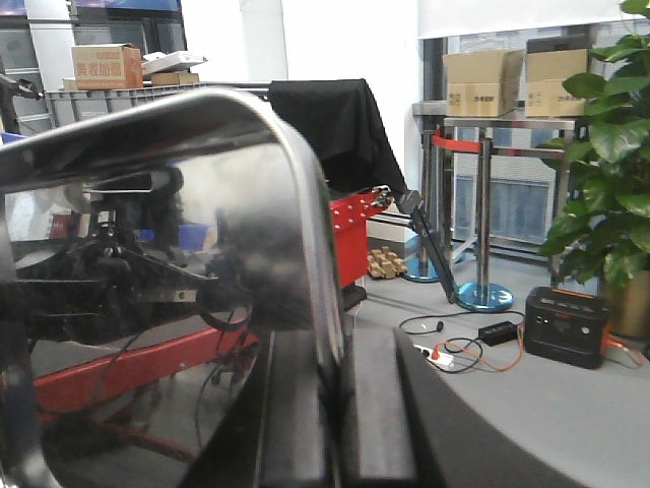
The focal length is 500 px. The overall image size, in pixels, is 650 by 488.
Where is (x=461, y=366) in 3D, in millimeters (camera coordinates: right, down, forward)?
(541, 547, 1982)

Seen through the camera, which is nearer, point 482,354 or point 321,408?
point 321,408

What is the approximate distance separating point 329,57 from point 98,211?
289.1cm

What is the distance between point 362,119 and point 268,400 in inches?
63.41

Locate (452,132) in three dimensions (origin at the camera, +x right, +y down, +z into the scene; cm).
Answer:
(61.5, -45.4, 240.9)

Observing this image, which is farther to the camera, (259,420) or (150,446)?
(150,446)

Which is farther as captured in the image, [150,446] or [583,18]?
[583,18]

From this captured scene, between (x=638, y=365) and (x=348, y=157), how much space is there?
4.449 ft

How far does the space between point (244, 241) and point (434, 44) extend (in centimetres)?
292.9

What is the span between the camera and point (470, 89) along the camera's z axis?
230.5cm

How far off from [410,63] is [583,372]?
172.8cm

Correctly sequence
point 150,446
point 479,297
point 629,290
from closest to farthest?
point 150,446 < point 629,290 < point 479,297

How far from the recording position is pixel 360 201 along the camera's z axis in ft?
5.983

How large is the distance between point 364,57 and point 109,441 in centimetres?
278.3

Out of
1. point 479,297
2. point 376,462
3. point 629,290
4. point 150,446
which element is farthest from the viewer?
point 479,297

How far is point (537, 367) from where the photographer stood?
194.6 centimetres

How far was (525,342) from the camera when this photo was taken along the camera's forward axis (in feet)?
6.691

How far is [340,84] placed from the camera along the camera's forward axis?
1.644m

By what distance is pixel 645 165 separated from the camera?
186.9cm

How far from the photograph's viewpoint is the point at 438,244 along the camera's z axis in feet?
7.403

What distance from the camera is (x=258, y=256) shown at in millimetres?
140

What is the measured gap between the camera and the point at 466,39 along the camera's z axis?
275.8cm

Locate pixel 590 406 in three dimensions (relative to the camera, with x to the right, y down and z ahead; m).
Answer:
(0.909, 0.609, 1.725)
